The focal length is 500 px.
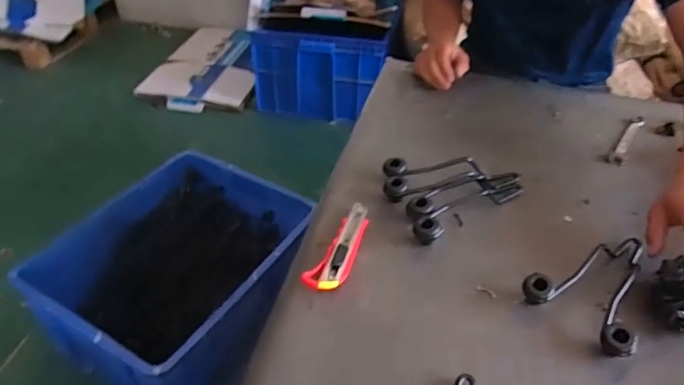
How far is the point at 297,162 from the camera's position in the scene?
2.140m

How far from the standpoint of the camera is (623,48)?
170.3cm

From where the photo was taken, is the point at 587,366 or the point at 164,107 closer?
the point at 587,366

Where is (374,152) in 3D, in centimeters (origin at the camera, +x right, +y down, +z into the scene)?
(5.2, -6.2, 78.9)

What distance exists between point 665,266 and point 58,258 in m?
1.201

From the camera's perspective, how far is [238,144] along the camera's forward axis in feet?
7.121

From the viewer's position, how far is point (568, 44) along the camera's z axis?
99.6 cm

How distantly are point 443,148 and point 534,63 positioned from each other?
1.397ft

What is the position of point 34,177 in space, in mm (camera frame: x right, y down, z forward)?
(-1186, -56, 1944)

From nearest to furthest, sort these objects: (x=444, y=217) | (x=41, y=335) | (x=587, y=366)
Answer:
1. (x=587, y=366)
2. (x=444, y=217)
3. (x=41, y=335)

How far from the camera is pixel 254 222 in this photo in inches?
56.09

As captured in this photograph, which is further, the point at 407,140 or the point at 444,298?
the point at 407,140

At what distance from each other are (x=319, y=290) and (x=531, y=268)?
26.6cm

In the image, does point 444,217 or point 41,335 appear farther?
point 41,335

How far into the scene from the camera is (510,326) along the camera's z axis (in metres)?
0.554

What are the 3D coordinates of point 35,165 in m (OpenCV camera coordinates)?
(-1.197, -0.105, 1.970)

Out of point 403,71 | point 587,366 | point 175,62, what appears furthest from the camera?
point 175,62

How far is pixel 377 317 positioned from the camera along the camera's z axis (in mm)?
557

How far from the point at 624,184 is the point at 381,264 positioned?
0.411m

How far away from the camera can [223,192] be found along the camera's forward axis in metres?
1.566

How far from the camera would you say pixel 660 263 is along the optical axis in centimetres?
58.2

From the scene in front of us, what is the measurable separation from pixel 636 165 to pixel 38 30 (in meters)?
2.575

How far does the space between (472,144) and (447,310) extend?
34.8 cm
